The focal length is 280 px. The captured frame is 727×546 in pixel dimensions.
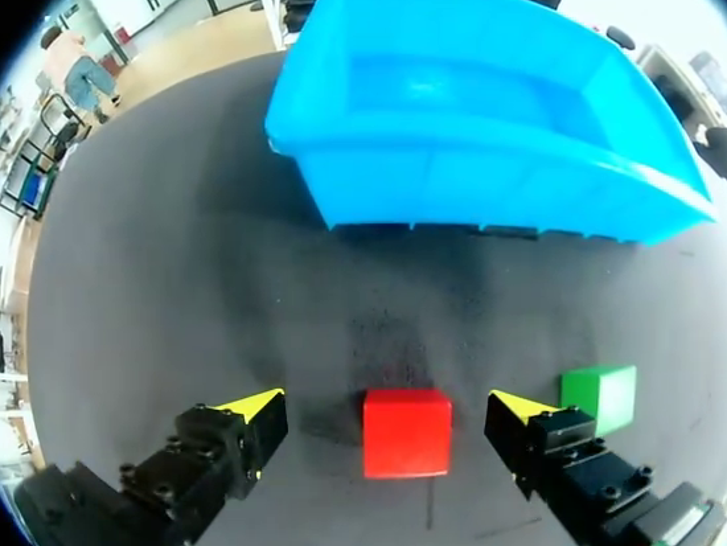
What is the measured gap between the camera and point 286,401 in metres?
0.11

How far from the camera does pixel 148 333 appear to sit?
12.2 cm

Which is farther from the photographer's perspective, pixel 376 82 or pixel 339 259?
pixel 376 82

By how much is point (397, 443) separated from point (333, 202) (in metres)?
0.09

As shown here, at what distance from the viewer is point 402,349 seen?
114mm

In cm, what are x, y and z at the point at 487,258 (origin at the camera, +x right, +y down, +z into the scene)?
(5.7, -0.7, 12.1)

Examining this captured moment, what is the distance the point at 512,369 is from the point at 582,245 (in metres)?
0.08

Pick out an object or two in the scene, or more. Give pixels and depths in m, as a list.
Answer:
- blue plastic box [479, 181]: 0.085 m
- desk [147, 274]: 0.131 m
- red cube [406, 434]: 0.080 m
- green cube [600, 397]: 0.075 m

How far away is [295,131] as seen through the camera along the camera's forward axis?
0.202 feet

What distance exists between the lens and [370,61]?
152 millimetres

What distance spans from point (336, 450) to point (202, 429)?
0.06m

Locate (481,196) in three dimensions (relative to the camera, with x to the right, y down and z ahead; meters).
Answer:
(0.044, -0.029, 0.095)

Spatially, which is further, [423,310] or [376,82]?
[376,82]

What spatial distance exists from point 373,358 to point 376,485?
0.198 feet

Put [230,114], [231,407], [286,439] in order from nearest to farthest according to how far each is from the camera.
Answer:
[231,407], [286,439], [230,114]

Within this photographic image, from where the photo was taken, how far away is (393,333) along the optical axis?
0.379 ft

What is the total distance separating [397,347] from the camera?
0.11 metres

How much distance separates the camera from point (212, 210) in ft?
0.46
